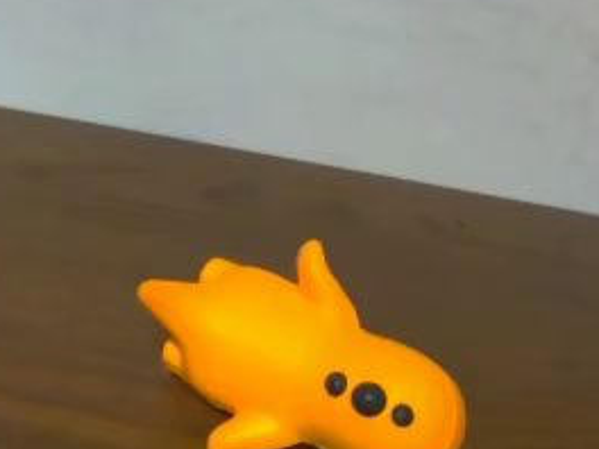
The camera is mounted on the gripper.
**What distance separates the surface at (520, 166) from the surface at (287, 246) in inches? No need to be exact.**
They're about 10 inches apart.

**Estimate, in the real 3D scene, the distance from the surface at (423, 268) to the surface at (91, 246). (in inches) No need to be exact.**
Roughly 9 inches.

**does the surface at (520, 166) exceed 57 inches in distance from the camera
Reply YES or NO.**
NO

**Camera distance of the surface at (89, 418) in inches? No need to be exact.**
The depth is 13 inches.

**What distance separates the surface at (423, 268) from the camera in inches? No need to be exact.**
The surface at (423, 268) sits about 20 inches away.

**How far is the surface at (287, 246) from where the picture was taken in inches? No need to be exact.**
The depth is 20 inches.

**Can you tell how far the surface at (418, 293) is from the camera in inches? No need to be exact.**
Depth: 19 inches.

